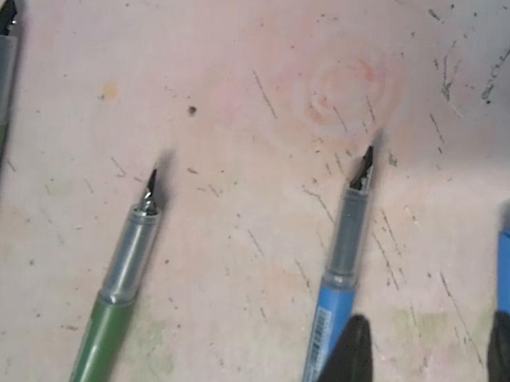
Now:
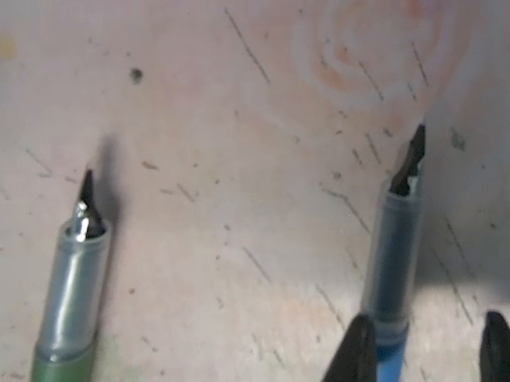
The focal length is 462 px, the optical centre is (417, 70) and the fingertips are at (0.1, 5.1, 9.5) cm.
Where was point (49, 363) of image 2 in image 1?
[109, 304]
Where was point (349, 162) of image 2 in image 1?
[322, 172]
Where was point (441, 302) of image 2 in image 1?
[378, 273]
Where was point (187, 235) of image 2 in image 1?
[211, 220]
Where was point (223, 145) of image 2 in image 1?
[242, 158]
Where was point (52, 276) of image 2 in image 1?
[120, 241]
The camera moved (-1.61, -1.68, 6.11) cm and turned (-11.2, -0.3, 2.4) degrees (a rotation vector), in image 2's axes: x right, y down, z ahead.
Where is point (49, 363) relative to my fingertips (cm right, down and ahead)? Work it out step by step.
Match in image 1: (109, 304)
Lens distortion: small
Corrected for the turn = (109, 304) rotated by (11.2, 0.3, -2.4) degrees = (143, 210)
Shift in y = 210 - 363 = -153 px
Pixels from centre = 210 - 70 = 140 px
Depth = (focal length × move down - pixels from centre × move ahead) / shift = (462 × (-1.68) - 140 × 6.11) / (-153) = (-776.16 - 855.4) / (-153) = -1631.56 / (-153) = 10.7 cm
Right of the camera ≈ -8.6 cm
Down from the camera ≈ 6.4 cm
Offset = (right, down, depth) - fingertips = (-8.6, 6.4, 10.7) - (0.1, 5.1, 9.5) = (-8.7, 1.3, 1.2) cm
Would closing now pinch that exact spot? no
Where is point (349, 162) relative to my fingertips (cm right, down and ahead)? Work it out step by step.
Match in image 1: (322, 172)
Lens distortion: small
Corrected for the turn = (322, 172) rotated by (11.2, 0.3, -2.4) degrees = (329, 84)
Shift in y = 84 - 162 = -78 px
Pixels from centre = 84 - 70 = 14 px
Depth = (focal length × move down - pixels from centre × move ahead) / shift = (462 × (-1.68) - 14 × 6.11) / (-78) = (-776.16 - 85.54) / (-78) = -861.7 / (-78) = 11.0 cm
Right of the camera = (x - centre x) × depth / focal length = (349 - 417) × 11.0 / 462 = -1.6 cm
Down from the camera = (y - centre y) × depth / focal length = (162 - 70) × 11.0 / 462 = 2.2 cm
Offset = (right, down, depth) - fingertips = (-1.6, 2.2, 11.0) - (0.1, 5.1, 9.5) = (-1.7, -2.9, 1.5) cm
Would closing now pinch that exact spot? no
